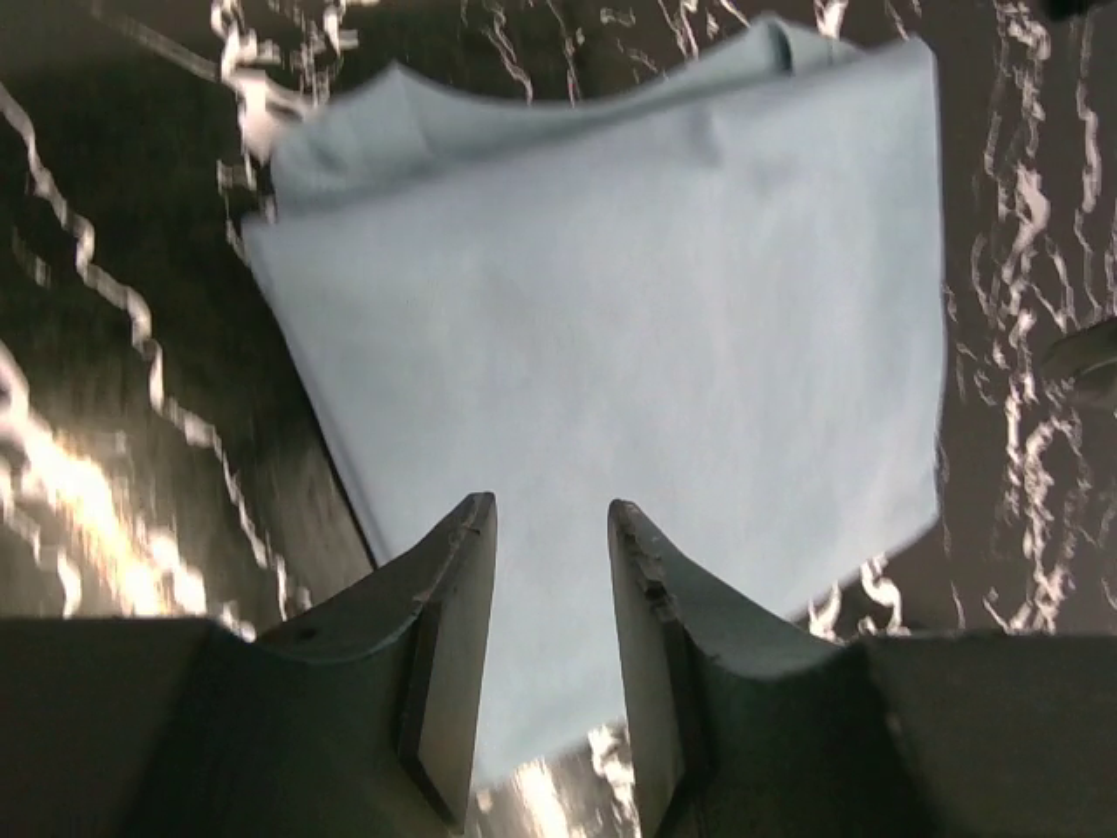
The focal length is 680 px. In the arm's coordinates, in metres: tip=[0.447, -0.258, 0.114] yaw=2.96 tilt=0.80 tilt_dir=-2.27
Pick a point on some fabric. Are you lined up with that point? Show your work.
Fabric: at (657, 295)
Spot straight below the gripper: (455, 450)
Offset right in the picture ≈ 0.070 m
Offset up in the picture ≈ 0.046 m
Picture right, in the arm's axes = (cos(yaw), sin(yaw)) = (cos(2.96), sin(2.96)) = (-0.984, 0.181)
Picture up, in the arm's axes = (-sin(yaw), cos(yaw)) = (-0.181, -0.984)
Move = offset right × picture right + offset up × picture up = 0.070 × (-0.984, 0.181) + 0.046 × (-0.181, -0.984) = (-0.077, -0.033) m
Target = tip + move = (0.447, -0.258) + (-0.077, -0.033) = (0.370, -0.291) m
Length of the move = √((-0.077)² + (-0.033)²) = 0.084 m
Lined up (within 0.02 m)? 0.084 ≥ 0.02, so no
